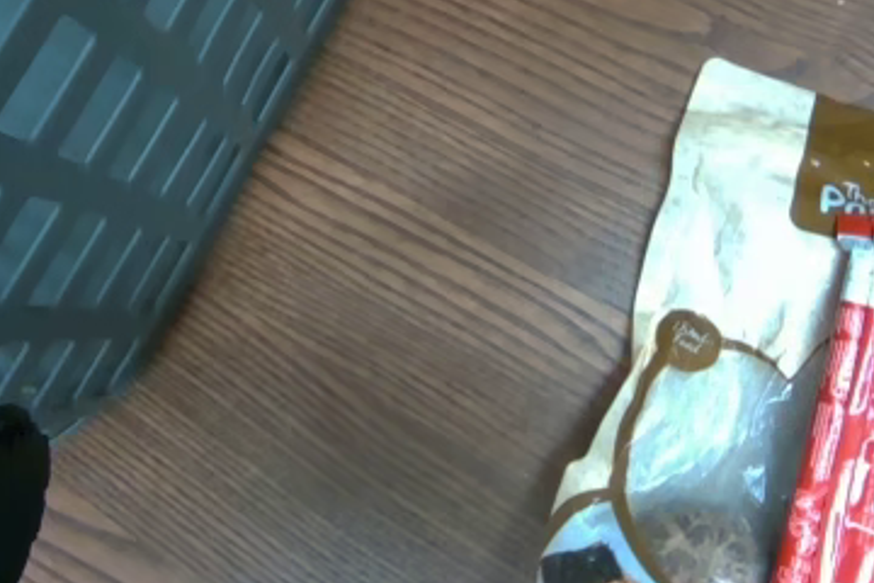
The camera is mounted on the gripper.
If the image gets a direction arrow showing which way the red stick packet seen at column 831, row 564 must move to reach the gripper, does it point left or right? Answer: left
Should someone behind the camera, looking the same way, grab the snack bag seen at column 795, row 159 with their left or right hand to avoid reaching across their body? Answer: right
